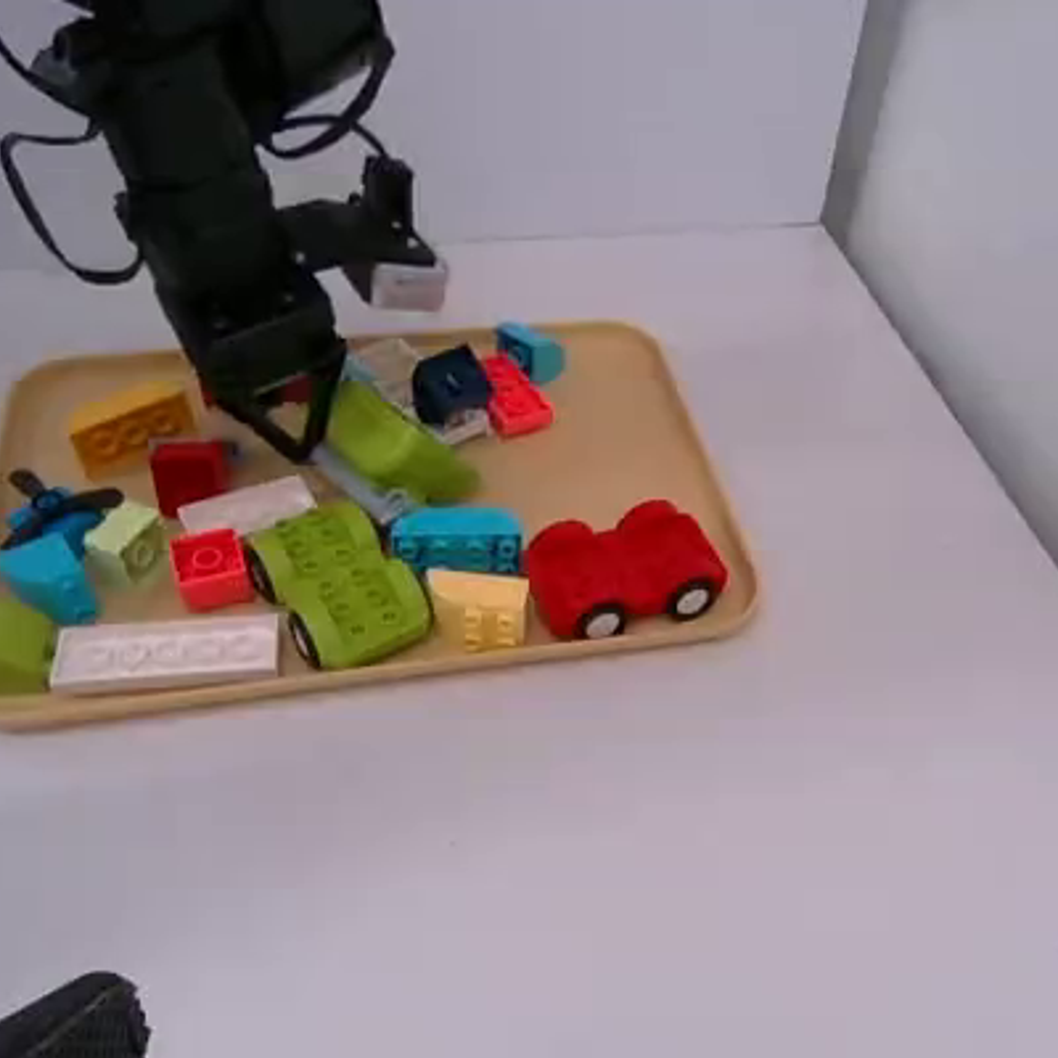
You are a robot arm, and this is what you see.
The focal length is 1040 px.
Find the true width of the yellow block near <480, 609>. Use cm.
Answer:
about 4.3 cm
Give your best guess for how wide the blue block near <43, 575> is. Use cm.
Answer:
about 3.2 cm
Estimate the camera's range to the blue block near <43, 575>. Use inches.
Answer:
about 18.3 in
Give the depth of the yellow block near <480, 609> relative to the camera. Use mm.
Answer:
about 478 mm
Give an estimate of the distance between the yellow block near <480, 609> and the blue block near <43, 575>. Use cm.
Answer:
about 19.6 cm
